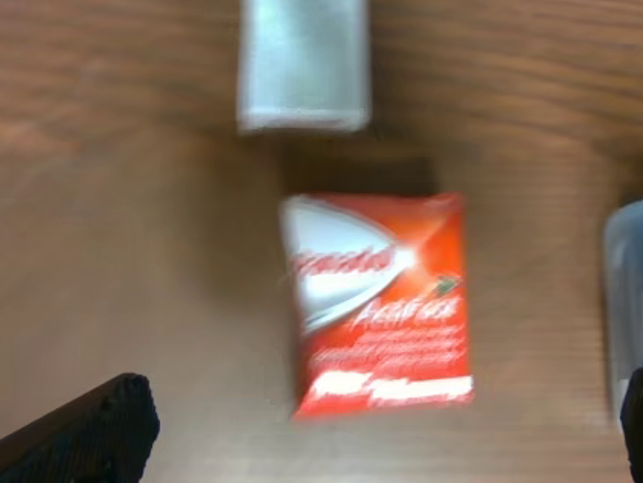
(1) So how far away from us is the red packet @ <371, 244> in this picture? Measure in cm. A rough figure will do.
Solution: Somewhere near 19cm.
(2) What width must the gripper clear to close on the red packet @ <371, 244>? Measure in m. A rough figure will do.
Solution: Roughly 0.06m.
